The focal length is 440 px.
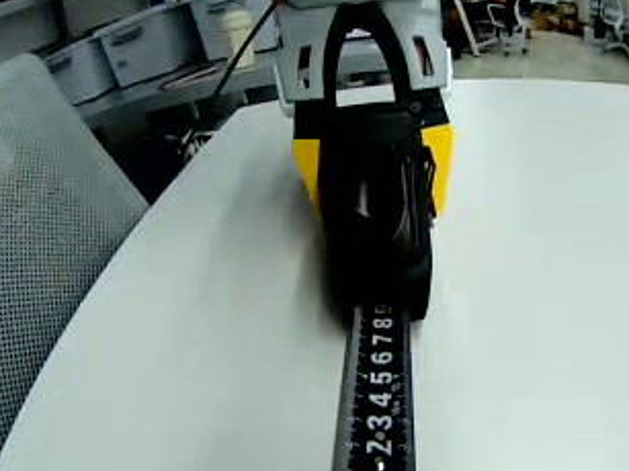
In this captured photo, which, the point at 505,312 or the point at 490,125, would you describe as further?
the point at 490,125

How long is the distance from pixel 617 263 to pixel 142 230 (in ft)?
1.092

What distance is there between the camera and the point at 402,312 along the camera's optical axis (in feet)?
0.580

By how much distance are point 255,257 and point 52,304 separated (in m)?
0.167

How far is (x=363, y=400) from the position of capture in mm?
140

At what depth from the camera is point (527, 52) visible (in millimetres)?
3817

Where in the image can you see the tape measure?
(380, 211)

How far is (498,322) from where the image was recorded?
18.0 cm

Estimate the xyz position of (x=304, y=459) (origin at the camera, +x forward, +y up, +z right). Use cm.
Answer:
(14.5, -8.2, -0.6)

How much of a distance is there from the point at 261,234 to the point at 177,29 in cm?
126.7

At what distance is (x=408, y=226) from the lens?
17.2cm

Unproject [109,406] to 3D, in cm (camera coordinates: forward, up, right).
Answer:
(18.4, -7.9, -10.4)

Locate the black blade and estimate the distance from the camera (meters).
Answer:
(380, 396), 0.141 meters

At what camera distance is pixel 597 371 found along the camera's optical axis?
5.68 inches

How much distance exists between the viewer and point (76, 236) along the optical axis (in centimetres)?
31.4

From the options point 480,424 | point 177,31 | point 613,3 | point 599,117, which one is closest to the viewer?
point 480,424

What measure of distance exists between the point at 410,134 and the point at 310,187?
0.226ft

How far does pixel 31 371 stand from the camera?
0.244m

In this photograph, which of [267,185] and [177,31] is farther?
[177,31]
